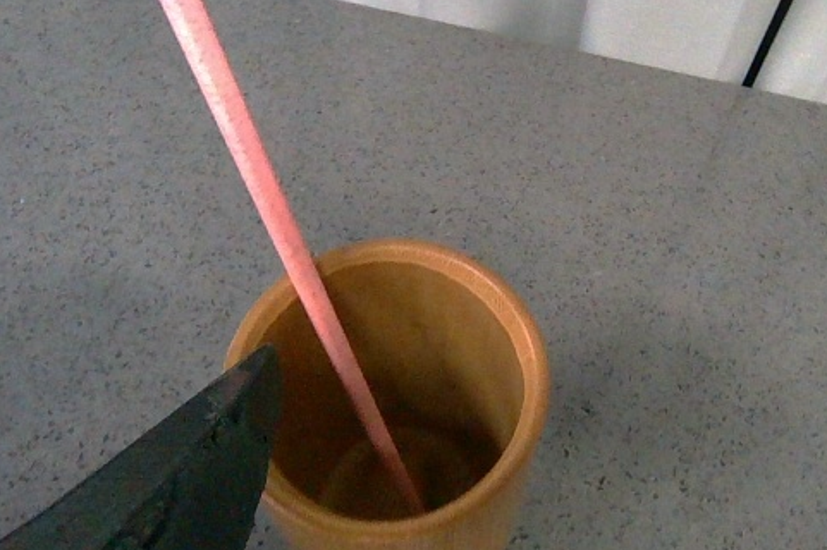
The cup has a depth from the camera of 0.221 m.
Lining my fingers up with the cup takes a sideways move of 0.024 m to the left.
